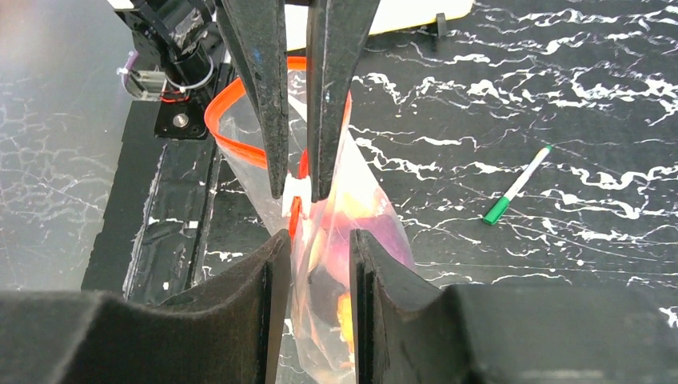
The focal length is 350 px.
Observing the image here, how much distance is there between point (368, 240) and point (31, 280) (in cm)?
45.8

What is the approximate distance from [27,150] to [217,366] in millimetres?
558

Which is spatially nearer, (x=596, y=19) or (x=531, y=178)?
(x=531, y=178)

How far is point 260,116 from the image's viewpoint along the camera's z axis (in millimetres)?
105

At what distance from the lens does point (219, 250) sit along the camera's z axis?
407 millimetres

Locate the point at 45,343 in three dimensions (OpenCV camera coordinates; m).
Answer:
(-0.026, 0.013, 0.030)

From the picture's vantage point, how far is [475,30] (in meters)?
0.525

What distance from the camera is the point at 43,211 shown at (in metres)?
0.421

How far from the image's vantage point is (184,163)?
1.461ft

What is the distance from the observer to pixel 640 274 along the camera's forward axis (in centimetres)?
40.3

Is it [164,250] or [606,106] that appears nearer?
[164,250]

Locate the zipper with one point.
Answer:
(231, 148)

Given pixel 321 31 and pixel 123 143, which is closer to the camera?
pixel 321 31

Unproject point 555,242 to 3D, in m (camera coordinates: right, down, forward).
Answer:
(0.260, 0.057, 0.414)

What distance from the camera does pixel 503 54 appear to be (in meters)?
0.510

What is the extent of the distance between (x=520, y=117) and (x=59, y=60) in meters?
0.664

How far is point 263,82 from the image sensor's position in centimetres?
9.7

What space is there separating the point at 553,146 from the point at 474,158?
11.1cm

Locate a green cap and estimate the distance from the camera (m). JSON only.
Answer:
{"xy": [496, 210], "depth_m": 0.419}
